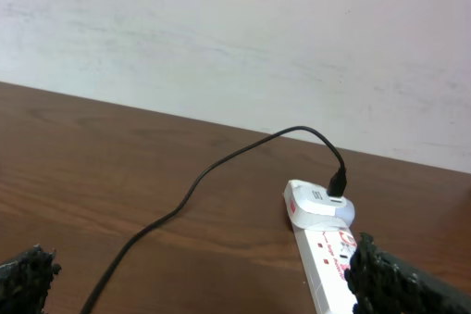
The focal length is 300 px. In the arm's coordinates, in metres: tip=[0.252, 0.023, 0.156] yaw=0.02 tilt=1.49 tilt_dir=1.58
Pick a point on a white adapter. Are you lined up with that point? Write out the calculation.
White adapter: pixel (320, 213)
Where the gripper would land if it went straight down: below the picture
Error right in the picture ≈ 0.155 m
Error up in the picture ≈ 0.195 m
Picture right, in the arm's axes = (cos(yaw), sin(yaw)) = (cos(0.02), sin(0.02)) = (1.000, 0.020)
Picture up, in the arm's axes = (-sin(yaw), cos(yaw)) = (-0.020, 1.000)
Move = error right × picture right + error up × picture up = 0.155 × (1.000, 0.020) + 0.195 × (-0.020, 1.000) = (0.151, 0.198) m
New position = tip + move = (0.252, 0.023) + (0.151, 0.198) = (0.403, 0.221) m
Length of the move = √(0.151² + 0.198²) = 0.249 m
Lined up (within 0.02 m)? 0.249 ≥ 0.02, so no
